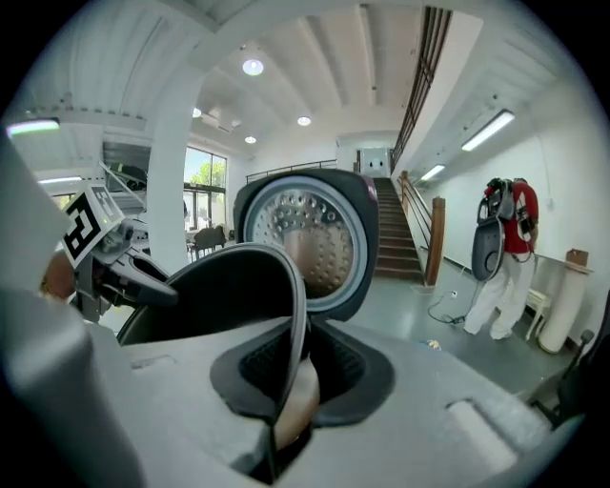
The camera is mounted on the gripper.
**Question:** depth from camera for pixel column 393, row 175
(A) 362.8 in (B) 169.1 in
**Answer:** (B) 169.1 in

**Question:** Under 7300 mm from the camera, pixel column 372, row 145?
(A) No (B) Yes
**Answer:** (B) Yes

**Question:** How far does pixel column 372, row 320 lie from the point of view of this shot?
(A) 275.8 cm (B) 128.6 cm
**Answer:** (B) 128.6 cm

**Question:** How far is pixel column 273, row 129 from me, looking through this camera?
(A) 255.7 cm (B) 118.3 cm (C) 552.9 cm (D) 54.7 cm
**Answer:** (C) 552.9 cm

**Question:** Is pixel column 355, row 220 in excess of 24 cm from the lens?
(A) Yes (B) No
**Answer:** (B) No

